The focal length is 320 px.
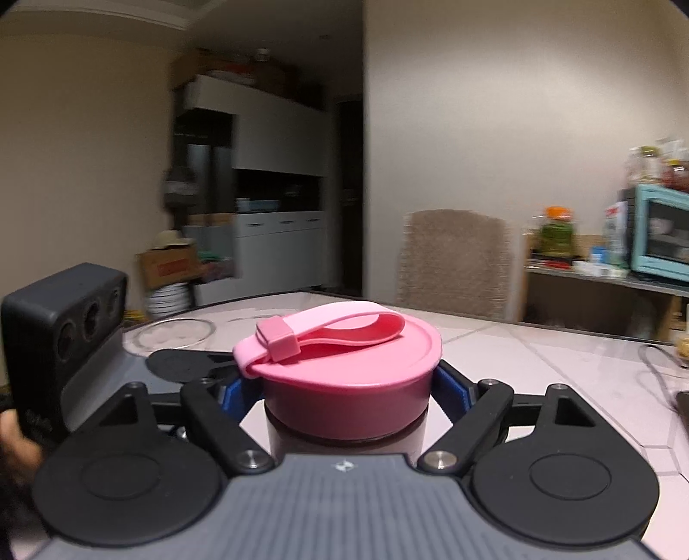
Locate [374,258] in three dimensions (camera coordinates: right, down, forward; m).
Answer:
(0.130, -0.151, 1.513)

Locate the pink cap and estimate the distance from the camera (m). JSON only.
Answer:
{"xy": [358, 388], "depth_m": 0.102}

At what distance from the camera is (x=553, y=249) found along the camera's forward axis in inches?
37.39

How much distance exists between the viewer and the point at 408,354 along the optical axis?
0.409ft

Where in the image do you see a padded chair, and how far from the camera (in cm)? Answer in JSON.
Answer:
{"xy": [457, 263], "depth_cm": 115.4}

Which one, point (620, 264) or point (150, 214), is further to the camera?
point (150, 214)

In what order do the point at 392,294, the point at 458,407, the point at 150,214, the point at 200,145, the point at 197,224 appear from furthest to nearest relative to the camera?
the point at 197,224, the point at 200,145, the point at 150,214, the point at 392,294, the point at 458,407

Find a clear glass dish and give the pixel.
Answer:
(172, 336)

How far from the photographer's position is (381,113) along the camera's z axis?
132.7cm

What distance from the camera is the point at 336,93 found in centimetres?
283.8

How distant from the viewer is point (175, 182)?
6.407ft

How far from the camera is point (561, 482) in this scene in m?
0.039

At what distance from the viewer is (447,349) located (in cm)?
44.5

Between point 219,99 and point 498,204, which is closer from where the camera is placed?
point 498,204

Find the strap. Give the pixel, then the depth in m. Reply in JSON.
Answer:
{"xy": [323, 328], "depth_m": 0.138}

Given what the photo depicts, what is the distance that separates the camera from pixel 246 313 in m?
0.595

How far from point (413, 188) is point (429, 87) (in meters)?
0.485

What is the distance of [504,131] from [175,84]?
7.168 ft

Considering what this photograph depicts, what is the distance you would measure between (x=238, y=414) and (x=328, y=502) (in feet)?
0.238

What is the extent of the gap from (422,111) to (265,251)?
169.0cm

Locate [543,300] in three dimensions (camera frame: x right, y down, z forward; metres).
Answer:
(0.734, 0.037, 1.037)
